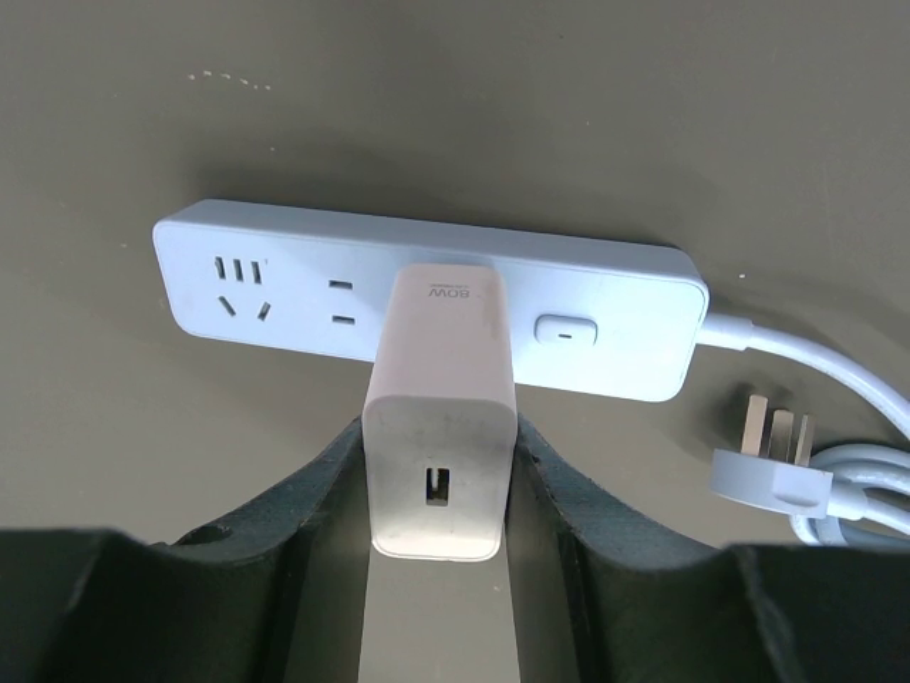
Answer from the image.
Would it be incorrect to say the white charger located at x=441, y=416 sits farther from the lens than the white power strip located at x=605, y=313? yes
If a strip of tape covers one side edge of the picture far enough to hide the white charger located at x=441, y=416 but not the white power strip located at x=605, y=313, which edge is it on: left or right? left
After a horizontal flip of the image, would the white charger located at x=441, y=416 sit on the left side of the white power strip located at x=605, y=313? no
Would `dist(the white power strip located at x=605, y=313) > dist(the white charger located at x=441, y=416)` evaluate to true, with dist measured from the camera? yes
